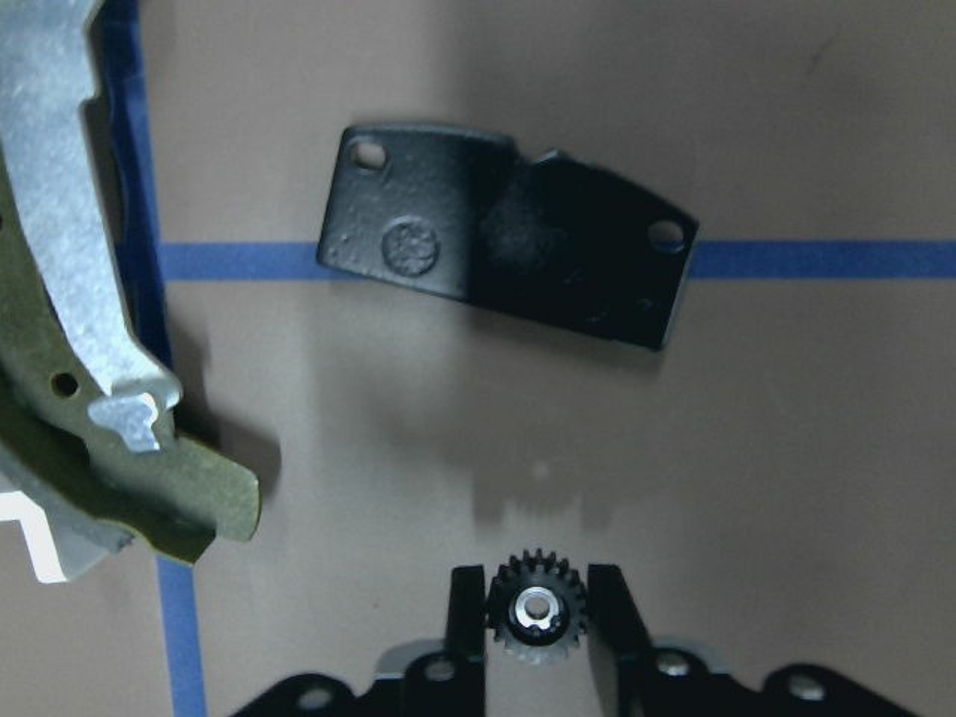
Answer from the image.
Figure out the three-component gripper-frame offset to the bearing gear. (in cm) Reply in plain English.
0.1 centimetres left, 0.9 centimetres up and 1.2 centimetres back from the fingertips.

